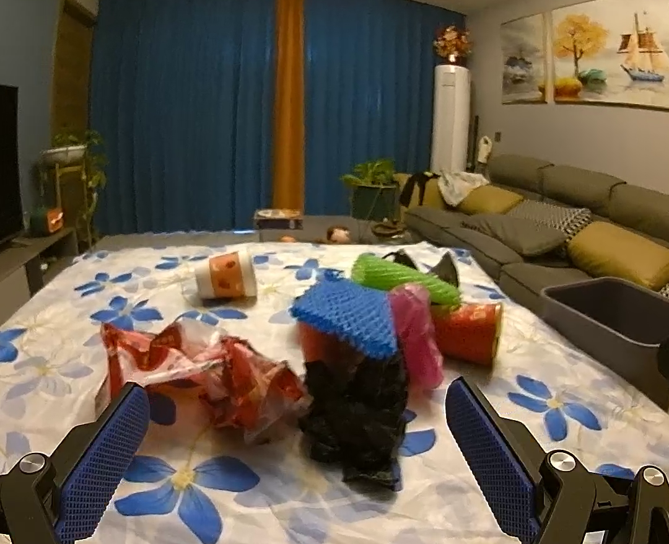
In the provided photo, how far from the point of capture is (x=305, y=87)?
309.6 centimetres

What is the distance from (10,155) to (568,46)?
3.59 metres

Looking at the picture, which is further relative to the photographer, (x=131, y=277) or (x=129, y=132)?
(x=129, y=132)

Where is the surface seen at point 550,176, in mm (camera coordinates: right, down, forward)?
(1504, -660, 2250)

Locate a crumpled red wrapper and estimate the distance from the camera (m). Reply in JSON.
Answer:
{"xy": [203, 376], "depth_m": 0.270}

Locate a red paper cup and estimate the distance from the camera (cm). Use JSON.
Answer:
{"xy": [473, 331], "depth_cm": 37.6}

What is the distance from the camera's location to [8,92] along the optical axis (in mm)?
1189

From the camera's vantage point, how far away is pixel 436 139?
132.27 inches

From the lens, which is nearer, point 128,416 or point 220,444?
point 128,416

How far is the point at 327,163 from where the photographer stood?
335.0 cm

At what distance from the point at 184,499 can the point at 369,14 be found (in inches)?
151.18

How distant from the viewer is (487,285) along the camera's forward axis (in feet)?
2.09

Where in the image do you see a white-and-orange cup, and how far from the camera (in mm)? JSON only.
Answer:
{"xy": [225, 274], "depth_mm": 486}

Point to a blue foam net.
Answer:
[345, 314]

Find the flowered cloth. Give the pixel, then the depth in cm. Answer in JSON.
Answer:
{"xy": [240, 537], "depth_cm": 18.5}

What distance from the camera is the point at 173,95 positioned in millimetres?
2847

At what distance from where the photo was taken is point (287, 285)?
57.5cm

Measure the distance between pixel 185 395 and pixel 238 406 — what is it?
0.10 m

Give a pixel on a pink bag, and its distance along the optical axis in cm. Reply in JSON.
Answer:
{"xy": [417, 339], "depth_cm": 32.8}

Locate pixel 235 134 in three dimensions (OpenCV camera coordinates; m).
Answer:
(-0.852, -1.213, 3.088)

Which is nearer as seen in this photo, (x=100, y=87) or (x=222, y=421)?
(x=222, y=421)

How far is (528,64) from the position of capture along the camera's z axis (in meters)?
2.47

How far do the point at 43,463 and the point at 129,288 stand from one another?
0.53 m
